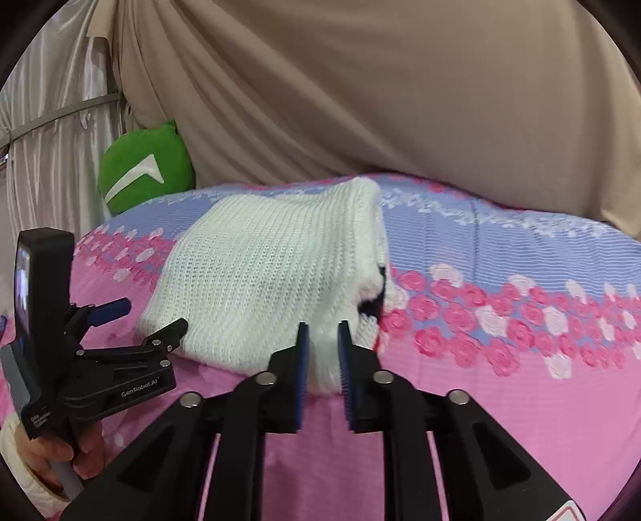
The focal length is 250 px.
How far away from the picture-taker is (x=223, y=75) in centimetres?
39.1

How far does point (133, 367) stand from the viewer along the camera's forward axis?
0.353ft

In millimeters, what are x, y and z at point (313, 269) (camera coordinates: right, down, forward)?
(-5, 1, 184)

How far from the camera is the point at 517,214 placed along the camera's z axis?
0.334 m

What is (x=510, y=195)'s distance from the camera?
0.359m

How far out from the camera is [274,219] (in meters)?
0.243

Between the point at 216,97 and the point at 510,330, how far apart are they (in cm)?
67.1

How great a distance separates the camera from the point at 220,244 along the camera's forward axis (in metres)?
0.221

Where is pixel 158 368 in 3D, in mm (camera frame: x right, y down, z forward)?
(-99, 61, 119)

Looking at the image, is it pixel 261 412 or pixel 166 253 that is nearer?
pixel 261 412

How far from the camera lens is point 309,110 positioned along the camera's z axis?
401mm

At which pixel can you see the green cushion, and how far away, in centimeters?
(146,164), 54.5 centimeters

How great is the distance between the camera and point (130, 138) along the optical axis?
517mm

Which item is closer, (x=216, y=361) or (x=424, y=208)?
(x=216, y=361)

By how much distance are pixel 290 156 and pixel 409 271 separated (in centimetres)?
40.1

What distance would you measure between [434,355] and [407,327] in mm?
36

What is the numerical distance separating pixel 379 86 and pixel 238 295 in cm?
38.1

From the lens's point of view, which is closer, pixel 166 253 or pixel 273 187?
pixel 166 253
